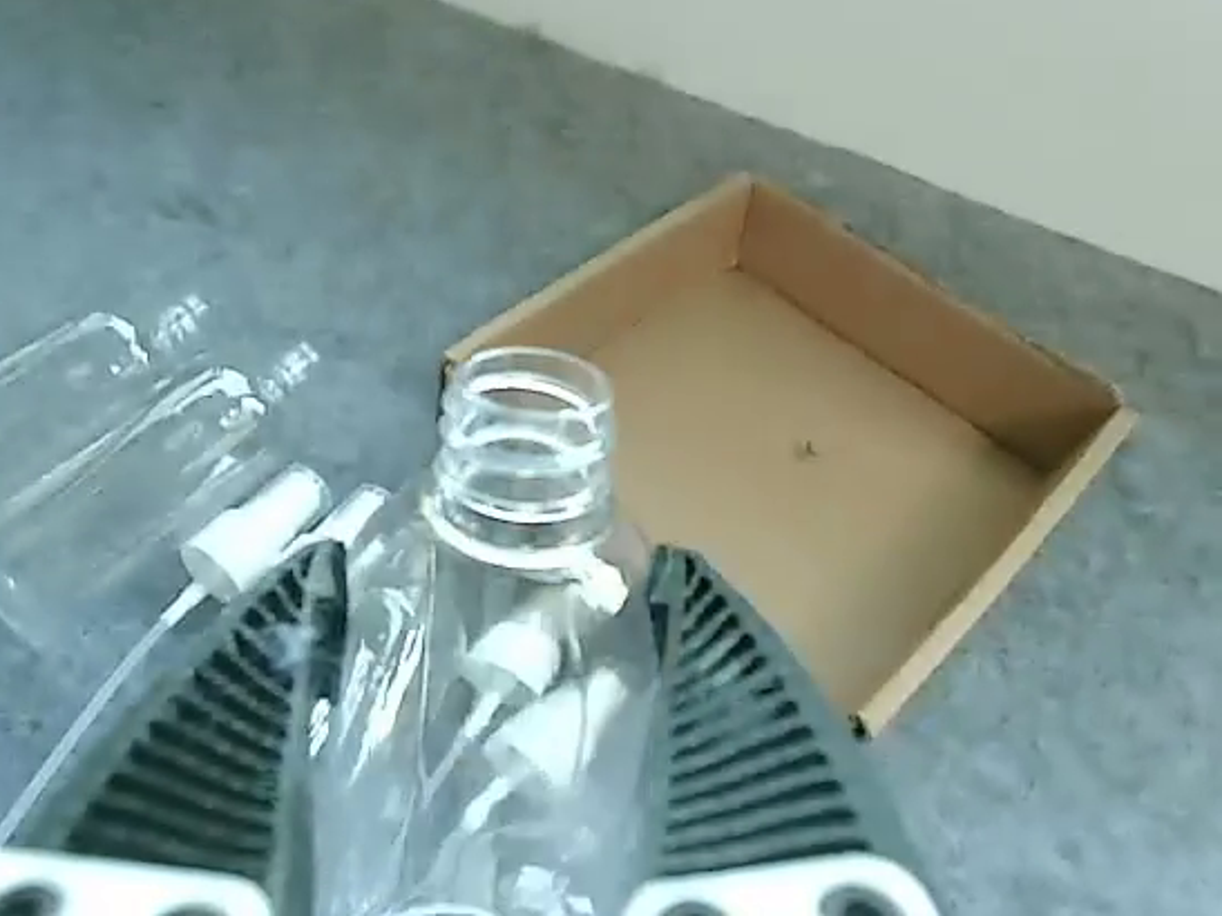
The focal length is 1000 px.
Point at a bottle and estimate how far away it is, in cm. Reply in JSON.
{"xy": [470, 548], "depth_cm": 11.8}
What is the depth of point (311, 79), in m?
0.457
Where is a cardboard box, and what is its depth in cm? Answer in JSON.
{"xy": [852, 436], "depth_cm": 34.3}
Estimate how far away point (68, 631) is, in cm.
27.2
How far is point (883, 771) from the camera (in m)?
0.268
